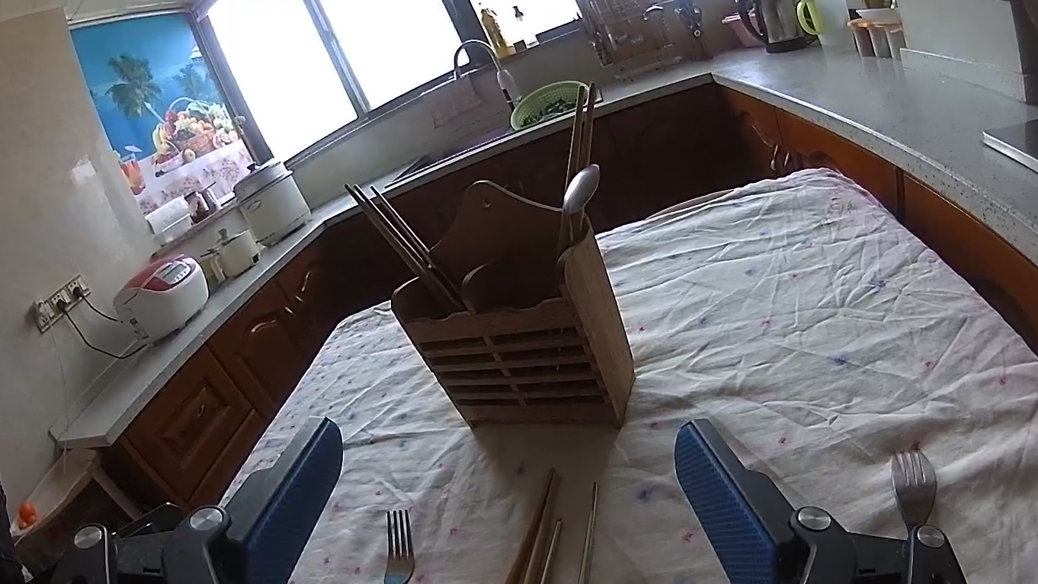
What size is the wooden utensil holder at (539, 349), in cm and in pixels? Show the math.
Real size ≈ 18.2 cm
Opposite edges: (512, 194), (512, 422)
Apparent size = 422 − 194 = 228 px
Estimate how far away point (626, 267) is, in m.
0.532
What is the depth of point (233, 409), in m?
1.094
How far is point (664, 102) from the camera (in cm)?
125.2
